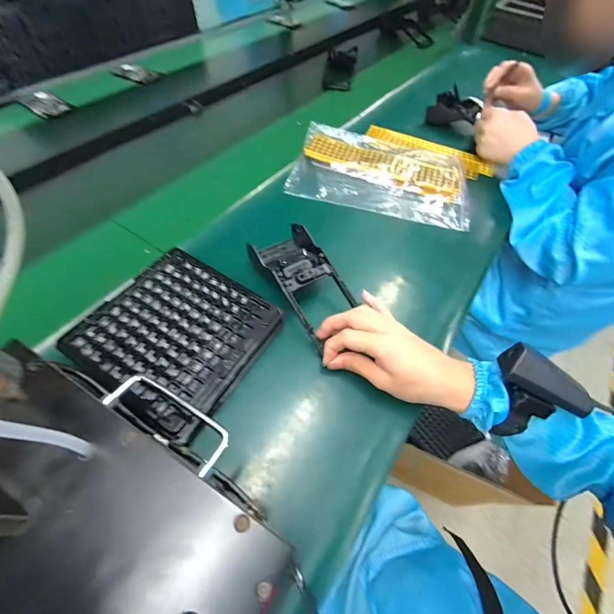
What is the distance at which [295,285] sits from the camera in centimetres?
36.7

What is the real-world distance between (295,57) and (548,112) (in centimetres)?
66.2

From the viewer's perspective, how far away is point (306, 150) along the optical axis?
54.2cm

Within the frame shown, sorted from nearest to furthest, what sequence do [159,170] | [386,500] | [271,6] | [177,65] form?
[386,500] < [159,170] < [177,65] < [271,6]

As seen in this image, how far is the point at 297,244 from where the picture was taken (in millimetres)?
431

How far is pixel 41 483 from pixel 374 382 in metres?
0.253

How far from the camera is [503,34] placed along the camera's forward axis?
2.927 ft

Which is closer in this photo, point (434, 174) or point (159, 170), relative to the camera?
point (434, 174)

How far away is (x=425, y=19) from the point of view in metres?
1.178

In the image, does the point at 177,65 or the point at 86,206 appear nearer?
the point at 86,206

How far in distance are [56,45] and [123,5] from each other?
207 millimetres

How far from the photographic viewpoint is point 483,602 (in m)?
0.351

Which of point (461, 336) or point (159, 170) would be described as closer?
point (159, 170)

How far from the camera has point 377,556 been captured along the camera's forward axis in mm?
397

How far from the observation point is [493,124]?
546 millimetres

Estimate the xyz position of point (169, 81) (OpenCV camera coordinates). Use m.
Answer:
(-0.435, -0.710, 0.987)

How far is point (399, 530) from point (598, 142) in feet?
1.922

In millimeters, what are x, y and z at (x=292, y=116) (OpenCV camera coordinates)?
(-34, -448, 736)

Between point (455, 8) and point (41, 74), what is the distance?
1633 millimetres

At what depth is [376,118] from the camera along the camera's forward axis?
654 mm

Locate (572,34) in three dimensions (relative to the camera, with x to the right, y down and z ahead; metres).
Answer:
(0.382, -0.391, 0.450)

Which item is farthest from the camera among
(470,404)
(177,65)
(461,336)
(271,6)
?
(271,6)

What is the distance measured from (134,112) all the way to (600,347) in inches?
73.60
